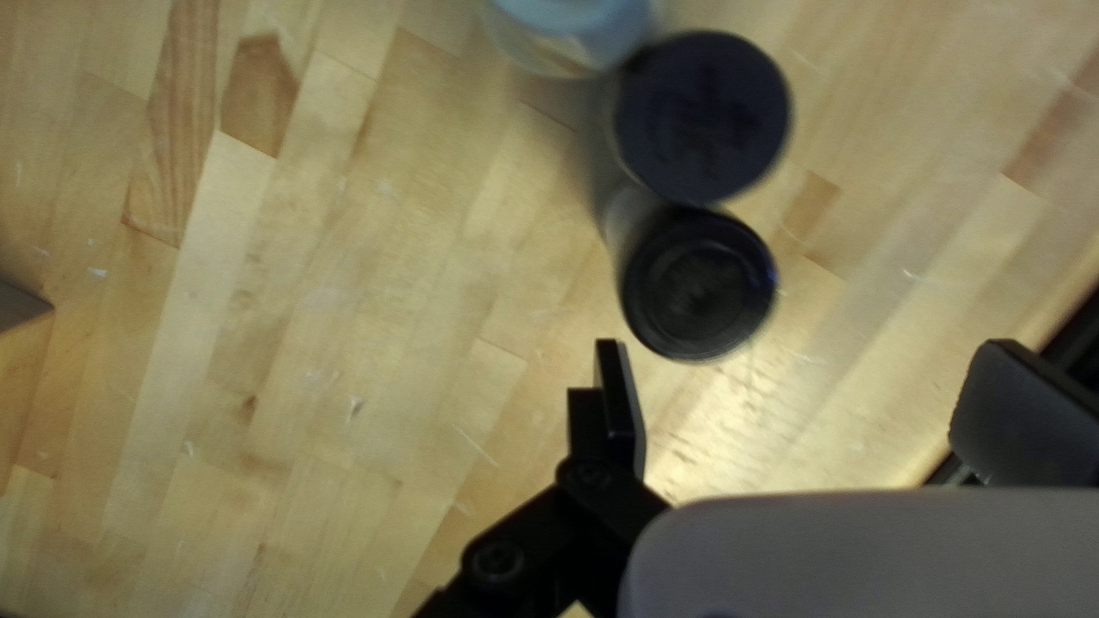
3.7 inches wide hole, the black lid located at (704, 99) pass or not
Write 1 for yes and 0 for no.
Answer: 1
